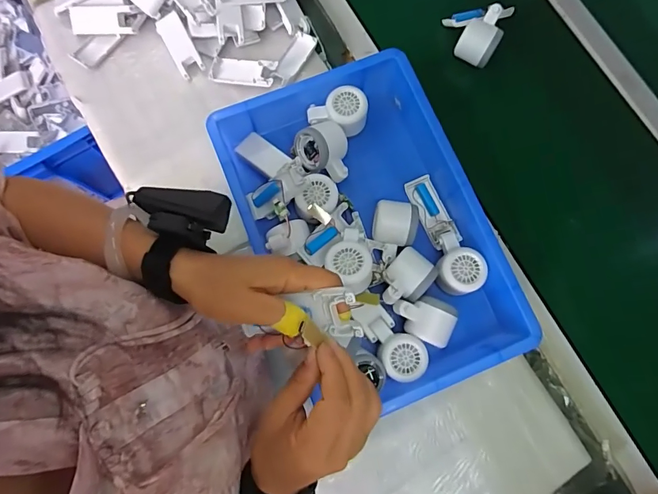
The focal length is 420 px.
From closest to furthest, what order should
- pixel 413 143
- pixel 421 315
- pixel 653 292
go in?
1. pixel 421 315
2. pixel 413 143
3. pixel 653 292

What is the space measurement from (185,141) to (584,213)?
27.34 inches

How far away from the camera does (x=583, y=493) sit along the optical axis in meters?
0.542

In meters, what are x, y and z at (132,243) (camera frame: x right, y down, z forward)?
(-0.156, -0.003, 0.332)

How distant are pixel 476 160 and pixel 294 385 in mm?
652

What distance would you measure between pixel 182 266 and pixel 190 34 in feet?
1.573

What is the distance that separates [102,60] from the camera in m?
0.637

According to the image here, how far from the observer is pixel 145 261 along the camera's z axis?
31.7 cm

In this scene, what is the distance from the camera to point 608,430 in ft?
1.817

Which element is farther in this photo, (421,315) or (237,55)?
(237,55)

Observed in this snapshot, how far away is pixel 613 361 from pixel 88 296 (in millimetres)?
735

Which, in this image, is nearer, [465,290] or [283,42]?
[465,290]

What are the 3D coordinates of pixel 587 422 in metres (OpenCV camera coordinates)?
(0.339, 0.229, 0.552)

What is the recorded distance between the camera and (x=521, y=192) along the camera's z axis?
802 millimetres

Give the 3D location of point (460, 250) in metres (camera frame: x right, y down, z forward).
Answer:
(0.170, 0.005, 0.541)

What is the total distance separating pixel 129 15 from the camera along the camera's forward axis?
2.073 feet

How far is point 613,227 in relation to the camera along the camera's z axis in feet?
2.396

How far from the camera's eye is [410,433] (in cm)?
55.4

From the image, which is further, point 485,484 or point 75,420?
point 485,484

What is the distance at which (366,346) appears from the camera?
0.544 metres

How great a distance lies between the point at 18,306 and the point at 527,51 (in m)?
0.797

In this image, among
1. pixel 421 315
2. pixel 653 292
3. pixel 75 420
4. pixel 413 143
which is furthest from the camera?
pixel 653 292

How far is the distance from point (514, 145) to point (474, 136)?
0.075 m
